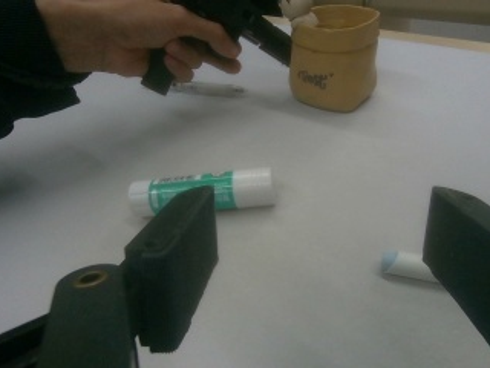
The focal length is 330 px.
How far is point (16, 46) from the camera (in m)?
0.232
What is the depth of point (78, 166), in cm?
29.1
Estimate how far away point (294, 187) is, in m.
0.244
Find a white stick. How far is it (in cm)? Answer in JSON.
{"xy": [401, 266], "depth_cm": 17.4}
